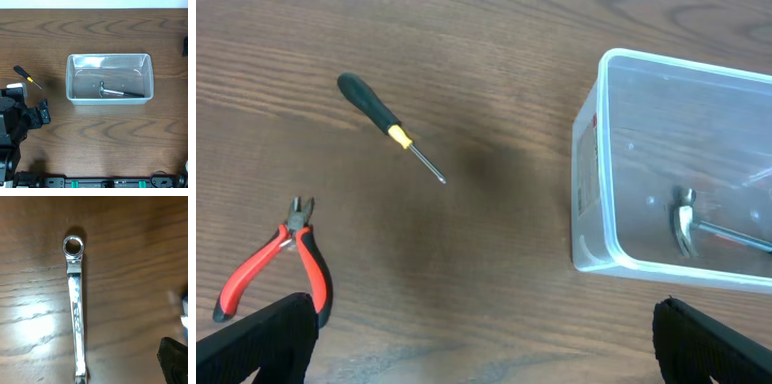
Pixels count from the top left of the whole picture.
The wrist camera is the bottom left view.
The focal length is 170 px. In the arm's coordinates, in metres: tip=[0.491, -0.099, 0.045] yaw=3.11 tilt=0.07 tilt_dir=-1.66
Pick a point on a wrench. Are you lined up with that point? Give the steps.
Wrench: pixel (75, 300)
Where the gripper would land: (75, 308)
Error right in the picture ≈ 0.000 m
Error up in the picture ≈ 0.007 m
Picture right, in the arm's axes = (cos(yaw), sin(yaw)) = (cos(3.11), sin(3.11)) = (-1.000, 0.032)
Picture up, in the arm's axes = (-sin(yaw), cos(yaw)) = (-0.032, -1.000)
Move = error right · picture right + error up · picture up = 0.000 · (-1.000, 0.032) + 0.007 · (-0.032, -1.000) = (0.000, -0.007) m
Target = tip + move = (0.491, -0.099) + (0.000, -0.007) = (0.491, -0.106) m
Length of the move = √(0.000² + (-0.007)²) = 0.007 m
Lined up (within 0.02 m)? 0.007 < 0.02, so yes
